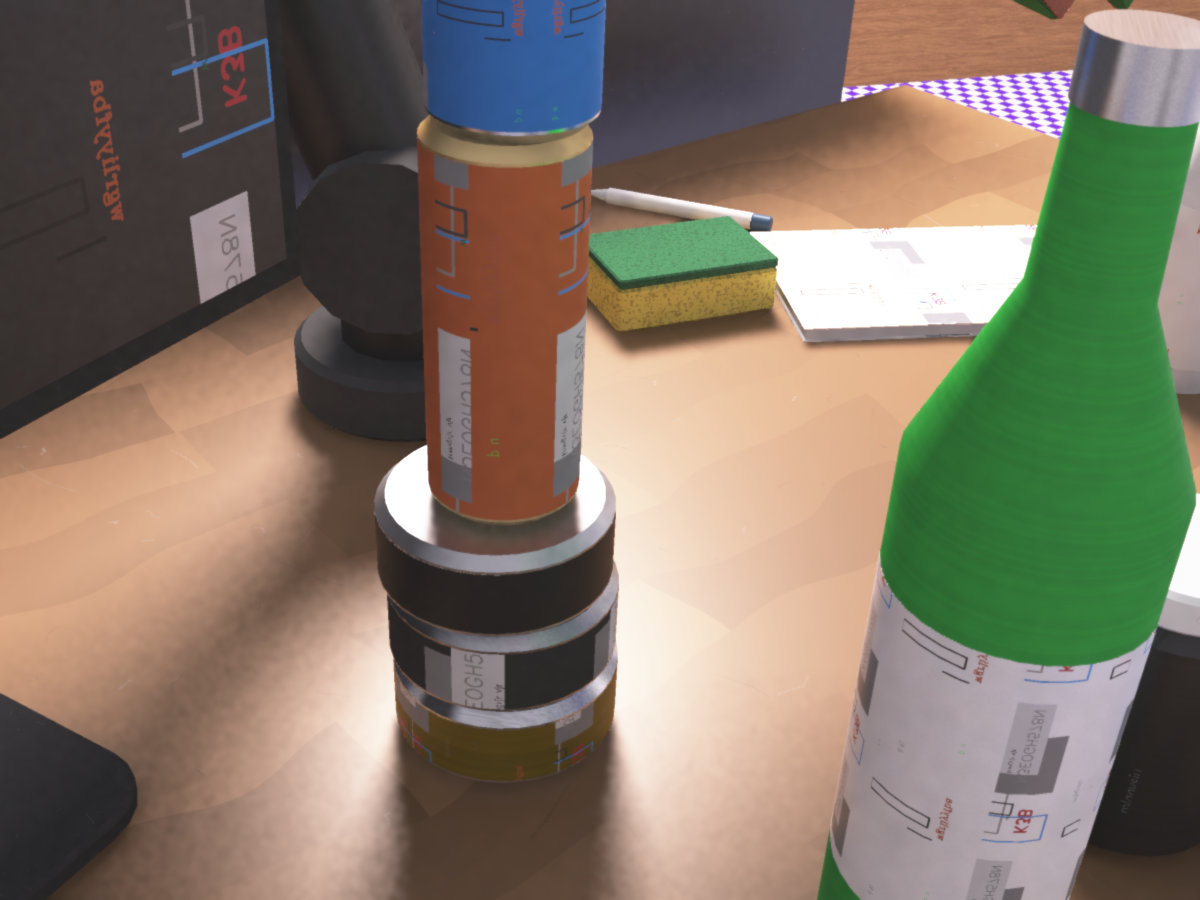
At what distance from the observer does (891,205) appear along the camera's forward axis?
100.3cm

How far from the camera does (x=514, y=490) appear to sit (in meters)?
0.467

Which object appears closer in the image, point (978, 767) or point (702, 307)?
point (978, 767)

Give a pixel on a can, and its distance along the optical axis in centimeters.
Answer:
[503,320], 43.3 centimeters

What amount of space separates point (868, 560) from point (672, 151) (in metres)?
0.515

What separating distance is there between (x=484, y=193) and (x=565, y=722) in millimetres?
200

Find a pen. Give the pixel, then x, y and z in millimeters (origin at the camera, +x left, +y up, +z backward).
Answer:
[682, 208], at (-56, 164, -964)

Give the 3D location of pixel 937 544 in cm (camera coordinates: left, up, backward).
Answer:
(-8.6, -2.4, -36.0)

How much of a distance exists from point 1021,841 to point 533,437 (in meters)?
0.190

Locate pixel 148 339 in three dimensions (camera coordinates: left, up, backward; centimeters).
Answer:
(17.4, 4.3, -54.7)

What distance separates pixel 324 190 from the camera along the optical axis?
0.652 meters

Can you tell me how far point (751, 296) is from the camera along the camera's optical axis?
84.5 centimetres

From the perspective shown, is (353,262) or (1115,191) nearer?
(1115,191)

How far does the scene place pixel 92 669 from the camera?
0.565 metres

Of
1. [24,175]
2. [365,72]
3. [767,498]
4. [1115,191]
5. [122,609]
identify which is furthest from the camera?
[767,498]

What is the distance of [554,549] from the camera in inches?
18.52

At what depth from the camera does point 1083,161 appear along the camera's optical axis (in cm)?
31.9

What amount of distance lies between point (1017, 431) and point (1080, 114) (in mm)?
75

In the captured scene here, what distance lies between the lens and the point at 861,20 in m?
3.733
